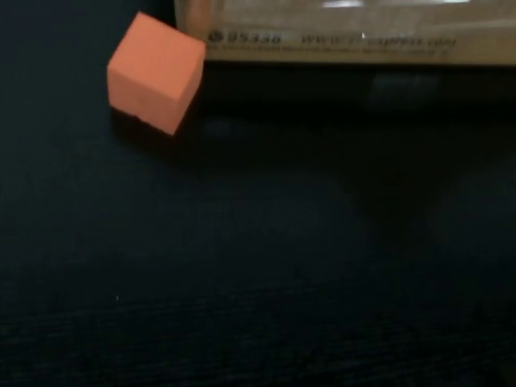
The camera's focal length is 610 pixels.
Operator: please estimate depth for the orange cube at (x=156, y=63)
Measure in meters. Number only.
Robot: 0.315
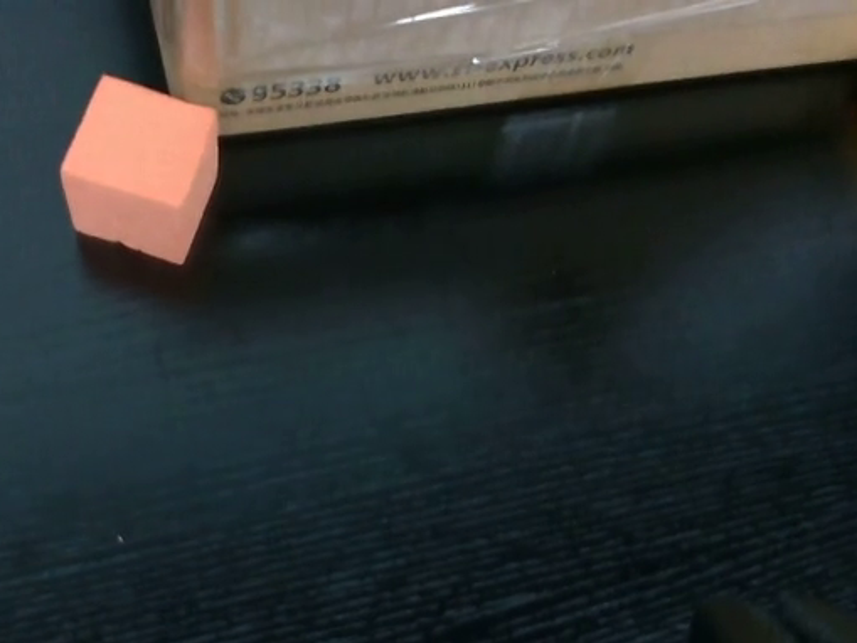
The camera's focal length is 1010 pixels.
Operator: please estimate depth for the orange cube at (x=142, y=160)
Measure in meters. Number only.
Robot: 0.316
